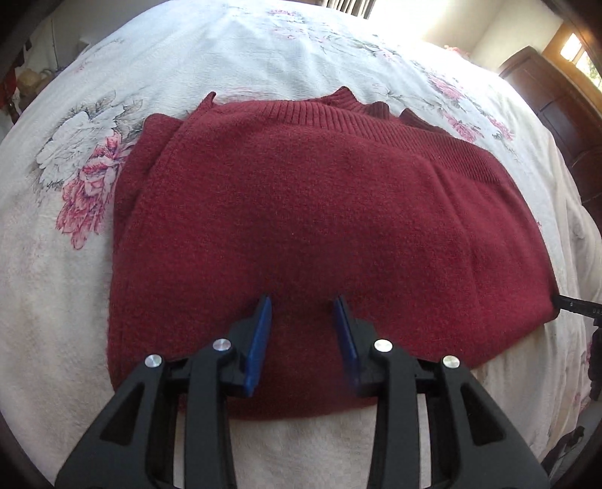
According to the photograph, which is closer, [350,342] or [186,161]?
[350,342]

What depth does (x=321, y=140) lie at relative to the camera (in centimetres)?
17.1

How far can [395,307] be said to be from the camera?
0.12 metres

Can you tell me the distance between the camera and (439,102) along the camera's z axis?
1.192 feet

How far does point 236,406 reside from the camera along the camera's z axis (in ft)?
0.31

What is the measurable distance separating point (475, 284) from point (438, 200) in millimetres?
78

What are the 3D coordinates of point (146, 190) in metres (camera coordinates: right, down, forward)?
(-0.095, -0.035, 0.114)

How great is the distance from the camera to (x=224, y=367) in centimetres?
6.7

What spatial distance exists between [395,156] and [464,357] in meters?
0.18

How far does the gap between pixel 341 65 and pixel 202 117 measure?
1.118 feet

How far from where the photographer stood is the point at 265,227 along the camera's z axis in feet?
0.42

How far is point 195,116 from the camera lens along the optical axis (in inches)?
6.15

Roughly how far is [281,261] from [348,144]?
118 mm

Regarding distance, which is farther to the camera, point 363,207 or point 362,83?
point 362,83

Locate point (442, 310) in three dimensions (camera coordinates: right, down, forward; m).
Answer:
(0.093, 0.042, 0.129)

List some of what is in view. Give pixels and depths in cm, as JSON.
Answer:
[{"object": "dark red knitted sweater", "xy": [301, 211], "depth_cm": 13.7}]

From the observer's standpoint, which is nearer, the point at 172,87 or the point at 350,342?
the point at 350,342

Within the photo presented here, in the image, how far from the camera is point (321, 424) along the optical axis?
104 millimetres
